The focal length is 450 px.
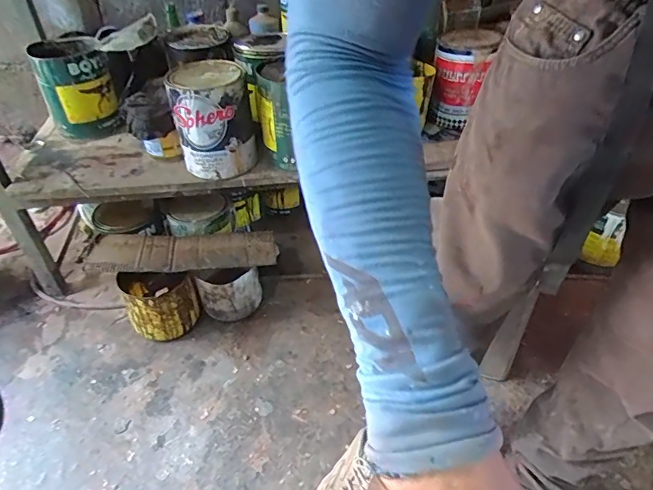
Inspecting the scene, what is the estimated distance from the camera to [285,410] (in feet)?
3.105

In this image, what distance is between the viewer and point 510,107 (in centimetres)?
43.2

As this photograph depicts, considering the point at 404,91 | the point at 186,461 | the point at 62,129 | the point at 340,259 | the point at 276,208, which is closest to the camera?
the point at 340,259

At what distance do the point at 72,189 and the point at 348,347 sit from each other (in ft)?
2.382

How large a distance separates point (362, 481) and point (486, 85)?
0.641 metres

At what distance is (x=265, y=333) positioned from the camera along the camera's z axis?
111.6 centimetres

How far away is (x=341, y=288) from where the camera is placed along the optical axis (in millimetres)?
258

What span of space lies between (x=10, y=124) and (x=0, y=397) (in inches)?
33.06

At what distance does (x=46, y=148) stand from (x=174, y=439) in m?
0.771

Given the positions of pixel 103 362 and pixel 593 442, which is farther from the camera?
pixel 103 362

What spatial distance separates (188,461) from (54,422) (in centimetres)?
31.0

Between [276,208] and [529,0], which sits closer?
[529,0]

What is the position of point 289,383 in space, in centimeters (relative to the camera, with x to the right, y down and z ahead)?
(-8.2, 30.8, 100.3)

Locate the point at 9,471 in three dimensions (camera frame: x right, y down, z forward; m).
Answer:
(-0.608, 0.434, 0.865)

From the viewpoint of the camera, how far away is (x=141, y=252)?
1060 mm

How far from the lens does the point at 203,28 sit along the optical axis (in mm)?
1226

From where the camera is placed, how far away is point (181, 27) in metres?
1.213

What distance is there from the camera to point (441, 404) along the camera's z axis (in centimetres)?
22.4

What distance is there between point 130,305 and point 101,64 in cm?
61.1

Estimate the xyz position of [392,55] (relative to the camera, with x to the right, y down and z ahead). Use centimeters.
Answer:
(3.8, -10.9, 26.0)

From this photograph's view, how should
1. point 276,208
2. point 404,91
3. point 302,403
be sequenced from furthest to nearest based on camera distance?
point 276,208, point 302,403, point 404,91

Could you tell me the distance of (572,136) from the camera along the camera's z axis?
40.2 centimetres

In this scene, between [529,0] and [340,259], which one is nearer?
[340,259]
